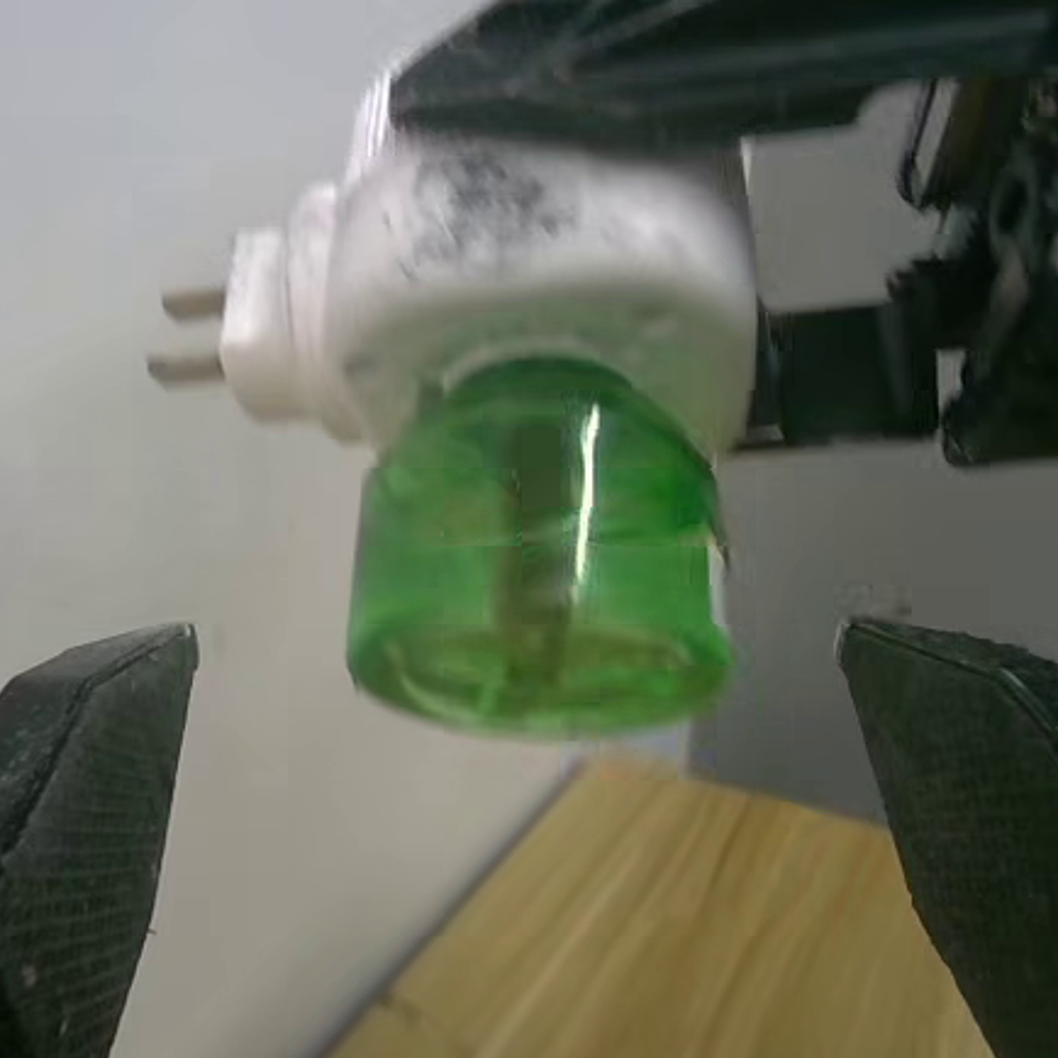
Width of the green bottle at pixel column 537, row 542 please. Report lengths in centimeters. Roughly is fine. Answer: 4
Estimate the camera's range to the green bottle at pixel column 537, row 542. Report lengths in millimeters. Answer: 90
